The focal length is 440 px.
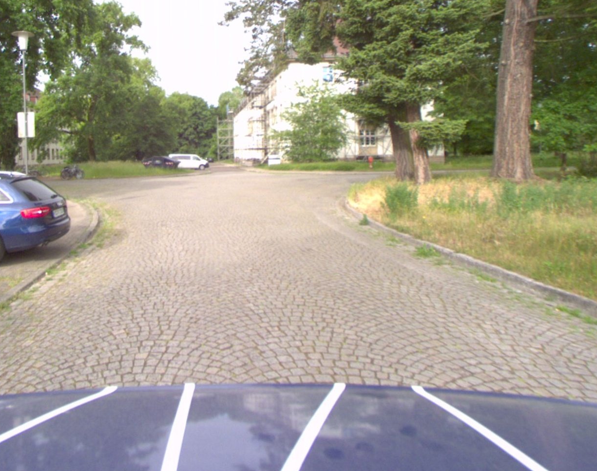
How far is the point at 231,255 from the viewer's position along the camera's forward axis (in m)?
7.76

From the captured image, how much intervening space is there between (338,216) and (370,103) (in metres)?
4.82

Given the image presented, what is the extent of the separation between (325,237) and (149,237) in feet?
12.1

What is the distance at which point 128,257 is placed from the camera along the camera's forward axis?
7532mm

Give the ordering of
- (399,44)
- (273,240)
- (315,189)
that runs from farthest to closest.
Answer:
(315,189)
(399,44)
(273,240)

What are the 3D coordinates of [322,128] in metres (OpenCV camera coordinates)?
(1.99, -9.86, 41.48)

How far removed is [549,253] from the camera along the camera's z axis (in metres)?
7.01

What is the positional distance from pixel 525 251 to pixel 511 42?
32.5ft

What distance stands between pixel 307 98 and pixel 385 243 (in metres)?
42.0

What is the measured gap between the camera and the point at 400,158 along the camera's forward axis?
17.3m

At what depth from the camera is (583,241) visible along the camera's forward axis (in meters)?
7.89

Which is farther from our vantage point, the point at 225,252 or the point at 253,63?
the point at 253,63

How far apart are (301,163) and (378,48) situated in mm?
28949

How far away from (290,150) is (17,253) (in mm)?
40085

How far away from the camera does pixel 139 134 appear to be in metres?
64.3

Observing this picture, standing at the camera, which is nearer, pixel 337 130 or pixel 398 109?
pixel 398 109

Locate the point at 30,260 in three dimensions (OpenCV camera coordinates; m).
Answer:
(-4.66, 0.52, 7.09)

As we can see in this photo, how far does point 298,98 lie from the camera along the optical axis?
43.7 metres

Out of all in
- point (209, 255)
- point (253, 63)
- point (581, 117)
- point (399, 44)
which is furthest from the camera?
point (253, 63)

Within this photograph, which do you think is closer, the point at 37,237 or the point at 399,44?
the point at 37,237

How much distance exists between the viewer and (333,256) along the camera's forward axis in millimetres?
7936

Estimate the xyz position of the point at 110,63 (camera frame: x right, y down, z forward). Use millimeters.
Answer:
(-23203, -21213, 49559)

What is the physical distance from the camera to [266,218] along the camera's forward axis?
11920mm
